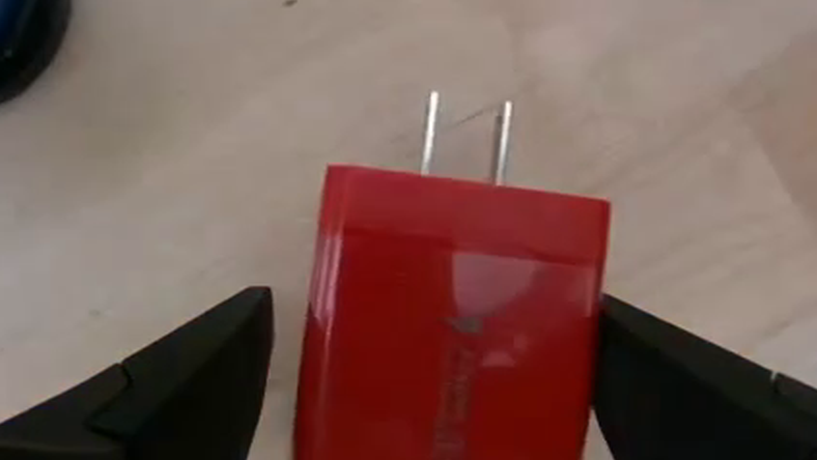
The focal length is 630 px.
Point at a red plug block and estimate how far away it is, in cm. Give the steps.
Location: (447, 366)
Edges: (303, 347), (591, 382)
Size in the image = √((591 - 303)² + (382 - 347)²) = 290 px
Physical size ≈ 4.3 cm
Depth = focal length · physical size / size in the image = 630 · 4.3 / 290 = 9.3 cm
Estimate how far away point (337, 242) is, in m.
0.093
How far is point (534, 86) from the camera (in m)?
0.125
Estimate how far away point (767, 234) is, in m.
0.125
